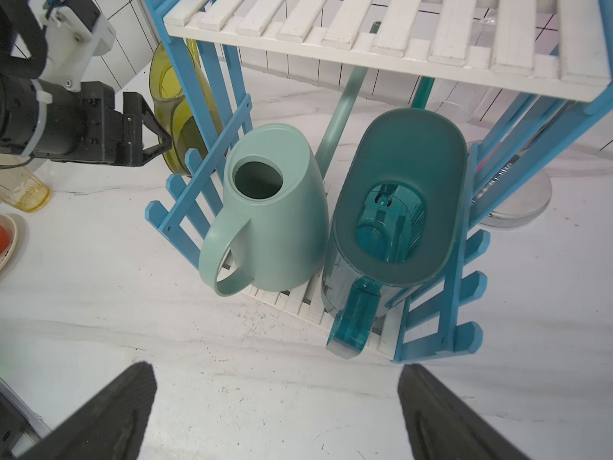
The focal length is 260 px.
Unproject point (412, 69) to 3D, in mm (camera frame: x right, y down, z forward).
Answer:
(62, -89, 162)

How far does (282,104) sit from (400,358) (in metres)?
0.495

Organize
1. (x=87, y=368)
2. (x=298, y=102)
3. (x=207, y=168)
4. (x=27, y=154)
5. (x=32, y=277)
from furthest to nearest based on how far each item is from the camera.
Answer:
(x=298, y=102), (x=32, y=277), (x=87, y=368), (x=207, y=168), (x=27, y=154)

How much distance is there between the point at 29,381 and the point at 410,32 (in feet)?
1.844

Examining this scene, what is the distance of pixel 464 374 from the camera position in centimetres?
33.6

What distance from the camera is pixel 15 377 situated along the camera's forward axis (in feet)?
1.031

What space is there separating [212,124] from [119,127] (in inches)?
3.70

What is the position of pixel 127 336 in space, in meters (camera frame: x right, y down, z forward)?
(-0.259, 0.144, 0.343)

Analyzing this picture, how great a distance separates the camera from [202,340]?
344 mm

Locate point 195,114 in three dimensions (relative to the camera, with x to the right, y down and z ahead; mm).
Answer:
(-117, -113, 259)

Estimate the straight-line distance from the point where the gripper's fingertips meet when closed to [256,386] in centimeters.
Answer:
27.0

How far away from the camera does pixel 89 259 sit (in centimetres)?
39.5

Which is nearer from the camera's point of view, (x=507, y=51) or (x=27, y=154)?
(x=507, y=51)

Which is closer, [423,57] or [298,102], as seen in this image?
[423,57]

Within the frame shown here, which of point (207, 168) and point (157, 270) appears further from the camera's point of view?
point (157, 270)

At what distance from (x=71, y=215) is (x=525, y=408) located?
72.7 cm

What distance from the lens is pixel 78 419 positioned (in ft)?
0.192

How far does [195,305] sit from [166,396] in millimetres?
111

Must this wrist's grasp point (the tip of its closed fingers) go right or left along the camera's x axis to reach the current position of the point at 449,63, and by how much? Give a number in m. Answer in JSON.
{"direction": "right", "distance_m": 0.090}

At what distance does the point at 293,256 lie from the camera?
28.9 cm

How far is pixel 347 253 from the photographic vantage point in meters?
0.192

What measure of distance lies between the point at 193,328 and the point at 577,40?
1.402ft

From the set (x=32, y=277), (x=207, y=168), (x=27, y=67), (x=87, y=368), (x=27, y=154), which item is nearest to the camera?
(x=27, y=67)

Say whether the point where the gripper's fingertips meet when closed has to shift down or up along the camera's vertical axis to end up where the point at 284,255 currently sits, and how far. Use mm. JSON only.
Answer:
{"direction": "up", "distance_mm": 25}

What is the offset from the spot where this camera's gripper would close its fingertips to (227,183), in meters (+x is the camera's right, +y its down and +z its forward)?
(-0.066, -0.092, 0.141)

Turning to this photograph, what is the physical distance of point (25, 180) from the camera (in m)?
0.411

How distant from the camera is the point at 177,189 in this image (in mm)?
267
